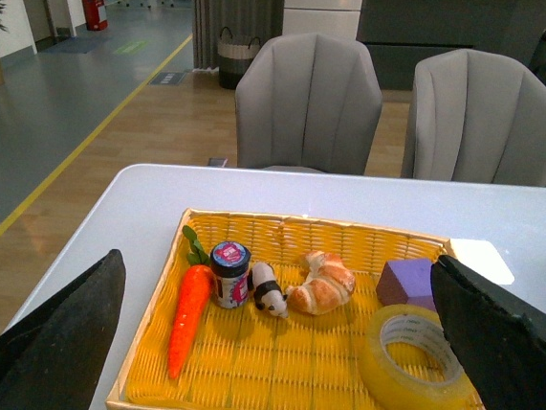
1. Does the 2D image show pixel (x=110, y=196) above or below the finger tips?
above
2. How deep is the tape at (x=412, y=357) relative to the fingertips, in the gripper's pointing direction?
20.3 cm
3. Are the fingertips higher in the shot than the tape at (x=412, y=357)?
yep
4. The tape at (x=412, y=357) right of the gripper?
yep
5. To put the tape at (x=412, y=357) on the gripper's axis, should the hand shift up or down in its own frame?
down
